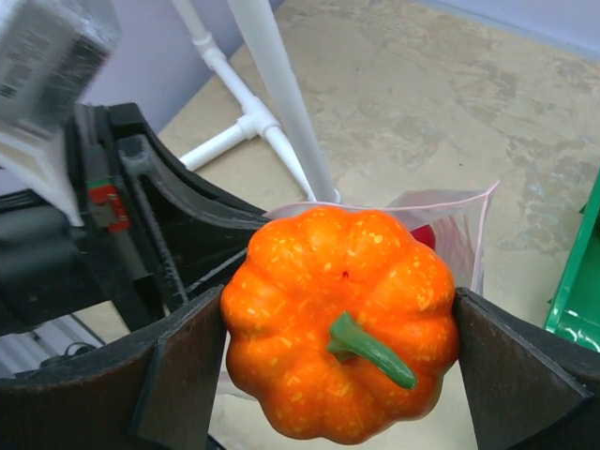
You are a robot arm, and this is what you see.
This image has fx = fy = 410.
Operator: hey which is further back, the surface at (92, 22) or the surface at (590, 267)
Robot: the surface at (590, 267)
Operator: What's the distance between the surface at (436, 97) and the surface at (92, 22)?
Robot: 54.4 centimeters
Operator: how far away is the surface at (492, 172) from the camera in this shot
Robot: 51.1 centimeters
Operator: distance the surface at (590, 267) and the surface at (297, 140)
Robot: 36.3 centimeters
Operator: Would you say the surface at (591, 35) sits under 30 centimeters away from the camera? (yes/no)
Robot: no
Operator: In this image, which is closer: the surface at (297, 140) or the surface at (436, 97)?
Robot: the surface at (297, 140)
